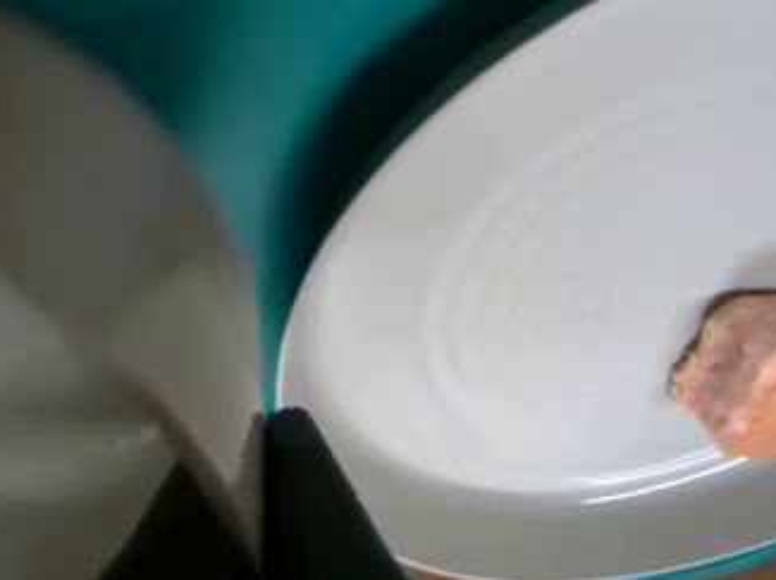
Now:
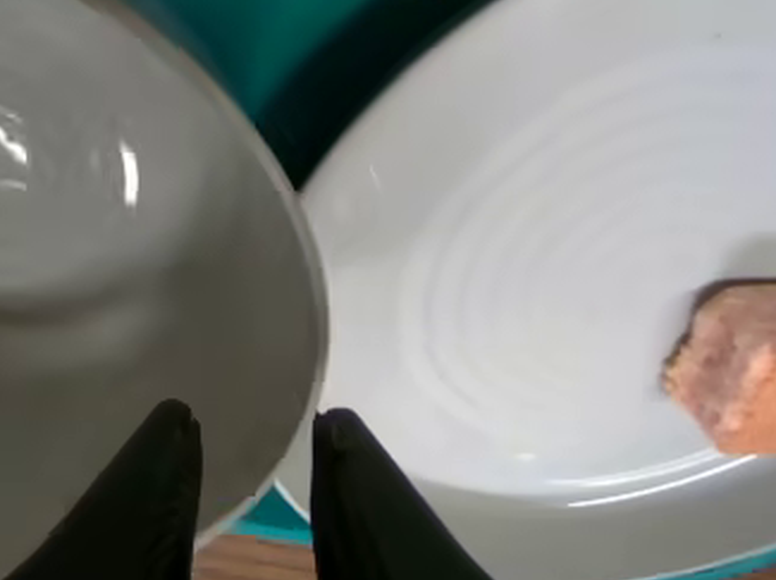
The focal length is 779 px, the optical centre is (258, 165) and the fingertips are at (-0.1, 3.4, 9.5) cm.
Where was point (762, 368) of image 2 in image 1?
[772, 376]
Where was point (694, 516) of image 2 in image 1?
[696, 514]
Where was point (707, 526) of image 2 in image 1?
[708, 523]
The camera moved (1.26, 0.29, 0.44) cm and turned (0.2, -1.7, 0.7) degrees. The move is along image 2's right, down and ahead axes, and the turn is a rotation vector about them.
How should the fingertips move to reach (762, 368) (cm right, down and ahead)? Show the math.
Same point in image 1: (772, 376)
Lens distortion: small
With the camera's turn undone = (772, 376) rotated by (-0.2, 1.7, -0.7) degrees = (809, 377)
Shift in x = 809 − 762 = 47 px
Pixels from centre = 809 − 258 = 551 px
Depth = (focal length × move right − pixels from centre × move ahead) / shift = (779 × 1.26 − 551 × 0.44) / 47 = (981.54 − 242.44) / 47 = 739.1 / 47 = 15.7 cm
Right of the camera ≈ 10.3 cm
Down from the camera ≈ 4.2 cm
Offset = (right, down, depth) − fingertips = (10.3, 4.2, 15.7) − (-0.1, 3.4, 9.5) = (10.4, 0.8, 6.2) cm
Between the fingers? no
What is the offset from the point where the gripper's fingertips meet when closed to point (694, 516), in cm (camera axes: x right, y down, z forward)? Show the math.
Same point in image 1: (696, 514)
Lens distortion: small
With the camera's turn undone = (696, 514) rotated by (-0.2, 1.7, -0.7) degrees = (732, 518)
Shift in x = 732 − 694 = 38 px
Pixels from centre = 732 − 258 = 474 px
Depth = (focal length × move right − pixels from centre × move ahead) / shift = (779 × 1.26 − 474 × 0.44) / 38 = (981.54 − 208.56) / 38 = 772.98 / 38 = 20.3 cm
Right of the camera ≈ 11.5 cm
Down from the camera ≈ 9.3 cm
Offset = (right, down, depth) − fingertips = (11.5, 9.3, 20.3) − (-0.1, 3.4, 9.5) = (11.6, 5.9, 10.8) cm
Between the fingers? no
